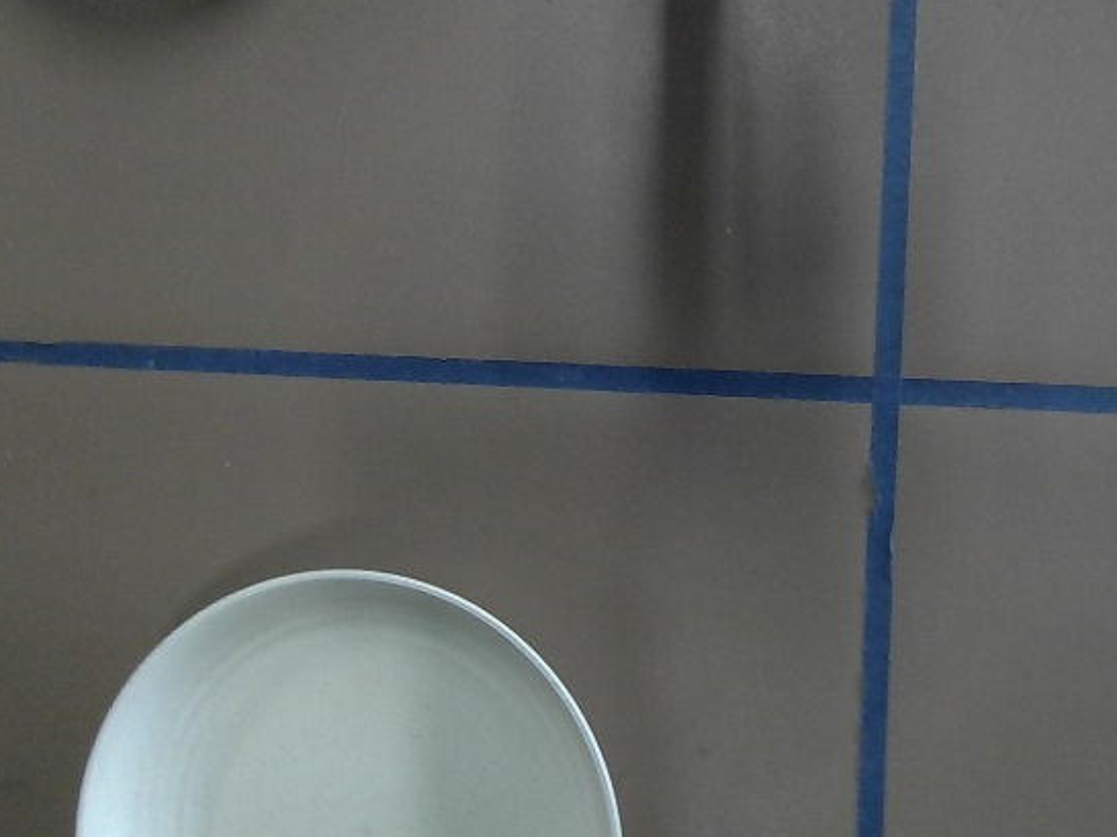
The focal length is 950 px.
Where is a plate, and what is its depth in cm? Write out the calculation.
Position in the image: (346, 743)
Edge pixels: (97, 738), (594, 738)
Apparent span = 594 − 97 = 497 px
True span ≈ 18.5 cm
Depth = focal length × true span ÷ apparent span = 950 × 18.5 ÷ 497 = 35.4 cm
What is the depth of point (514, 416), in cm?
36.8
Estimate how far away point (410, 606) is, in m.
0.360
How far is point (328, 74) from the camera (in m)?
0.376
